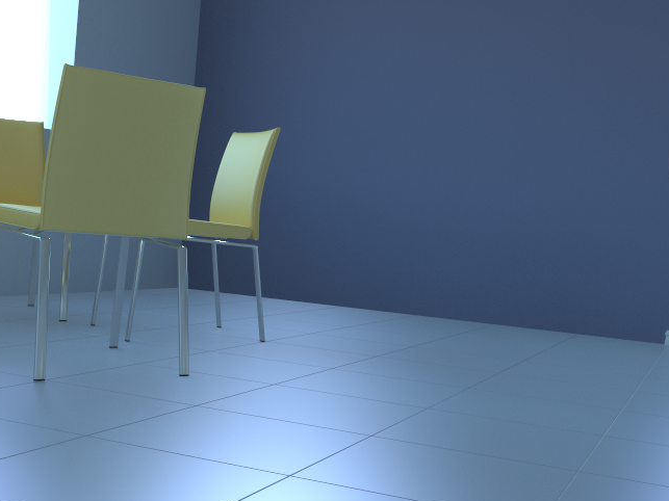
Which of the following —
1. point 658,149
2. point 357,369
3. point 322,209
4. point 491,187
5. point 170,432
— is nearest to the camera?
point 170,432

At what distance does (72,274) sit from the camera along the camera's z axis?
165 inches

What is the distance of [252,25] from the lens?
15.9 ft

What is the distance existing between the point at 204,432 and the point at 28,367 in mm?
724

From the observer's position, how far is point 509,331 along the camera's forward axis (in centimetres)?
405

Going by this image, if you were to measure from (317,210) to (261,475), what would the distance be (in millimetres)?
3307

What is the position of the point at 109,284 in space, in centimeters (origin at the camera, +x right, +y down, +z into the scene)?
(-108, 16, 445)

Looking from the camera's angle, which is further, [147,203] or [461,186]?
[461,186]

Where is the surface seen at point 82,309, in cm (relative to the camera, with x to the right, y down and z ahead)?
(-97, 23, 356)

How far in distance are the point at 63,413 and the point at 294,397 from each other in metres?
0.54

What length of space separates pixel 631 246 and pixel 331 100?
163cm

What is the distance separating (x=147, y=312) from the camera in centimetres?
363

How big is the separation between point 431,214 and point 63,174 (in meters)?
2.60

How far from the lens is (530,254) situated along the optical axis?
4257mm

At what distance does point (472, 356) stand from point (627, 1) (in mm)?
1973

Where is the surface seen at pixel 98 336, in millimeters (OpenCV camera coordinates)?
(-723, 263, 2839)

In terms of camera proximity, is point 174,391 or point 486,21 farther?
point 486,21

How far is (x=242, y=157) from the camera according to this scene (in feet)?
10.3

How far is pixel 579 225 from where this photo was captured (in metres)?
4.17

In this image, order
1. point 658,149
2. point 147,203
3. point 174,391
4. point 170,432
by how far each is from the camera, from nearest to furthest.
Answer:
1. point 170,432
2. point 174,391
3. point 147,203
4. point 658,149

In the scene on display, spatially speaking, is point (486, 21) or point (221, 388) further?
point (486, 21)

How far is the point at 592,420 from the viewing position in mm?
2092

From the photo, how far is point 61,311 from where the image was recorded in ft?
10.3
